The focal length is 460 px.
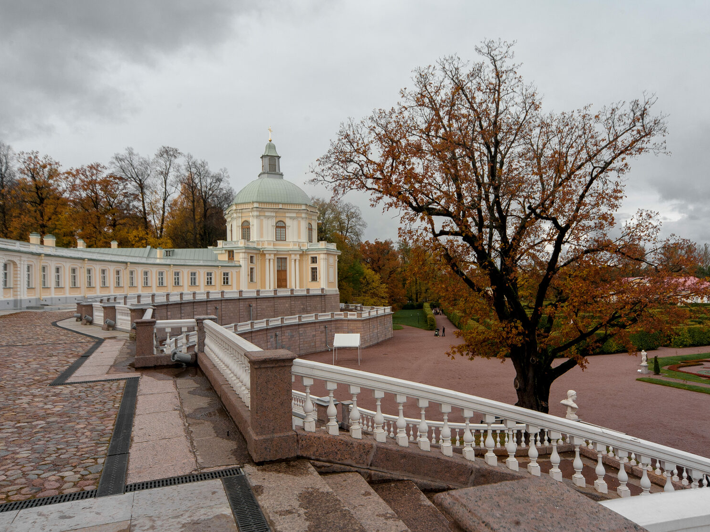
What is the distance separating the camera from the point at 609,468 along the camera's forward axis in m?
9.61

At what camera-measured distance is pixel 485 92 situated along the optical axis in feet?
43.2

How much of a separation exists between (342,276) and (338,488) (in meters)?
54.8

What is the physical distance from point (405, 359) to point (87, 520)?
30648mm

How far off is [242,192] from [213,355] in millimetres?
48502

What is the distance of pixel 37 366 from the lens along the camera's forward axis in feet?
32.6

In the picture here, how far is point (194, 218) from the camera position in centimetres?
5653

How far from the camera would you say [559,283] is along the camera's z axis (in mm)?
14027

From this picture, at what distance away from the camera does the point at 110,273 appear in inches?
1520

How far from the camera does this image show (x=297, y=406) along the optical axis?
594 cm

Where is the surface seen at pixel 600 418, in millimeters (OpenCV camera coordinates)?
(9202, 5700, 16733)

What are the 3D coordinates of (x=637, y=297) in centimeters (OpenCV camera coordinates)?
(726, 80, 1146)

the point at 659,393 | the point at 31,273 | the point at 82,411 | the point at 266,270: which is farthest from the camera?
the point at 266,270

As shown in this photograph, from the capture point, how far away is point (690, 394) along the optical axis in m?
20.1

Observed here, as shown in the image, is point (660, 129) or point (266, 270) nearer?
point (660, 129)

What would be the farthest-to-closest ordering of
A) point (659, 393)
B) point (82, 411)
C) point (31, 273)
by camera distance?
point (31, 273), point (659, 393), point (82, 411)

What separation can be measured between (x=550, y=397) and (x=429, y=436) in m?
9.73

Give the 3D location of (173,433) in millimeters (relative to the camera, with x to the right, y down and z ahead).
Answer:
(-2109, 1955, 5371)

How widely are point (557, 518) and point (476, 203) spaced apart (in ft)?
36.6

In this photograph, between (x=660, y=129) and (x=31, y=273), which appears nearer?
(x=660, y=129)

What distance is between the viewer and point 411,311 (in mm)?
74918

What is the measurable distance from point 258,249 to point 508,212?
4157 centimetres
